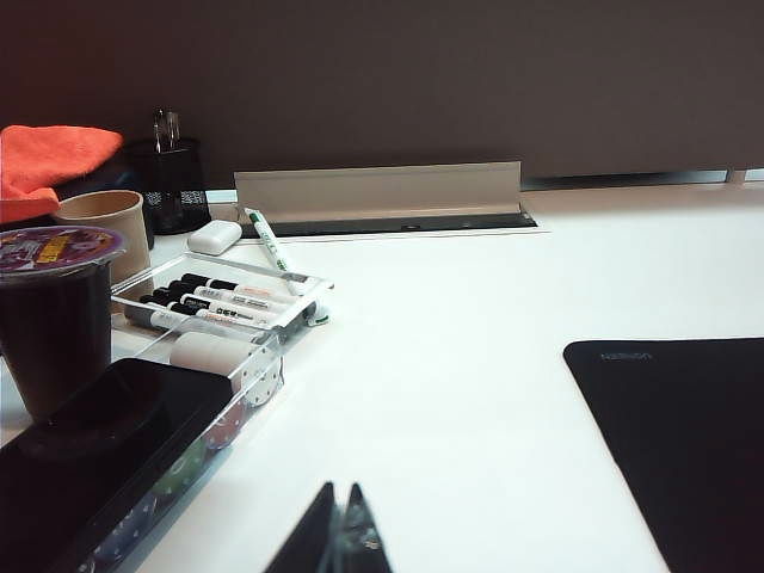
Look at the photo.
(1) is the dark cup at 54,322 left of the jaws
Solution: yes
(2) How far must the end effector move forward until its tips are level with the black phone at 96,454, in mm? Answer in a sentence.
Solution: The axial distance from the jaws to the black phone at 96,454 is 116 mm.
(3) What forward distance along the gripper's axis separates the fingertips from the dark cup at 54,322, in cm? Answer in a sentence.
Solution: Moving straight along its axis, the tool tip reaches the level of the dark cup at 54,322 after 19.0 cm.
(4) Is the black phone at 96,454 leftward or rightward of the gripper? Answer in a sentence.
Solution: The black phone at 96,454 lies to the gripper's left.
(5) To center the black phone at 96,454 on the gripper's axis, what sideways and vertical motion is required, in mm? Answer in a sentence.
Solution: In the gripper's own frame, pointing the fingers straight at the black phone at 96,454 calls for a shift of 128 mm to the left and 109 mm down.
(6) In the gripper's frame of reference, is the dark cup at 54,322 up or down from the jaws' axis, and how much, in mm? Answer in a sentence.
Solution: The up/down offset of the dark cup at 54,322 from the tool axis, in the end effector's frame, is 85 mm down.
